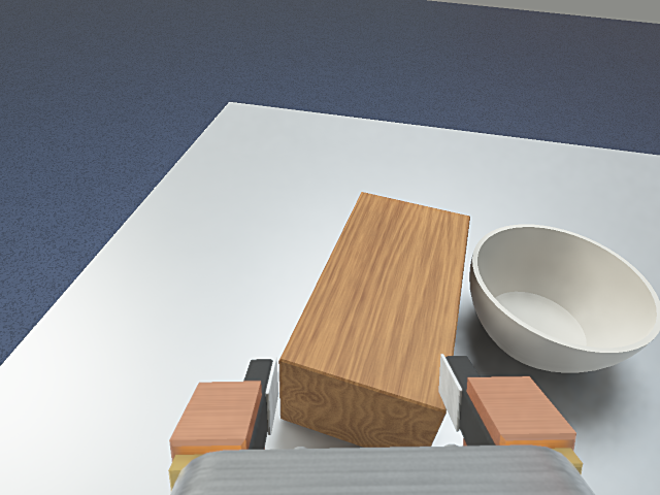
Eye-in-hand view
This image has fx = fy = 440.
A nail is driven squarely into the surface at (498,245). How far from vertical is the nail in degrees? 78
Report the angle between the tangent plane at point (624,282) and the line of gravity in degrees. 10
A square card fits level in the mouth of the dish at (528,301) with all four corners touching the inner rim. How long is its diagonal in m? 0.09
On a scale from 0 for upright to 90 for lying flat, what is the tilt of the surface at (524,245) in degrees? 15
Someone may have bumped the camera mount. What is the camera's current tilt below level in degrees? 41
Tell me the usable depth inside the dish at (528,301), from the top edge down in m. 0.04
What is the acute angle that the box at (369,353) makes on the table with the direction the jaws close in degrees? 71
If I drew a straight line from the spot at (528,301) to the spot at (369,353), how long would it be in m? 0.14
